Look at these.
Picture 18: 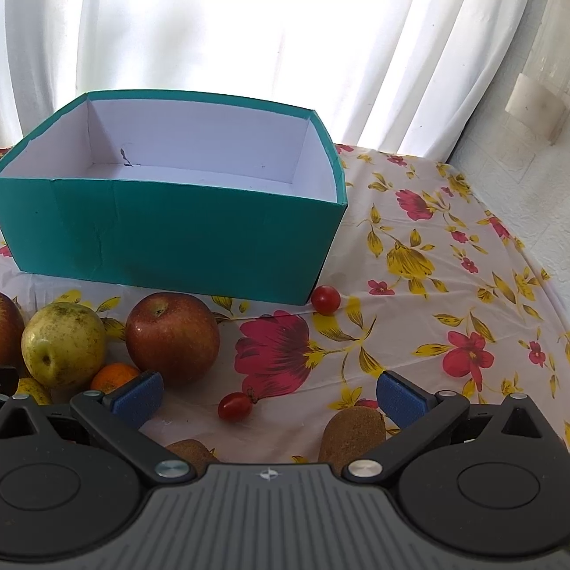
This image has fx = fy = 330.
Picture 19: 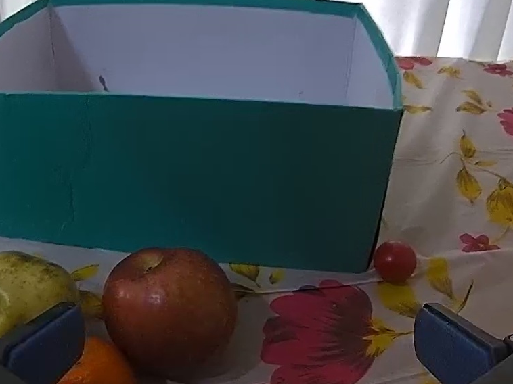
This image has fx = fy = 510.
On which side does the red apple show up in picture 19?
left
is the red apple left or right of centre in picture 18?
left
